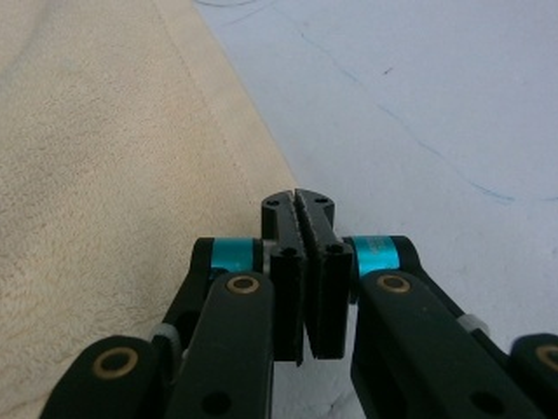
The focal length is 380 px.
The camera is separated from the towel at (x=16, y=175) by 10.3 centimetres.
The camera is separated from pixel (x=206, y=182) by 10.6 centimetres.
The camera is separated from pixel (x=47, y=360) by 8.6 centimetres.
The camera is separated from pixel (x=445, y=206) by 12.5 centimetres.
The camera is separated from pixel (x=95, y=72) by 12.5 centimetres.
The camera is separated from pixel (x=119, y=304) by 9.2 centimetres.
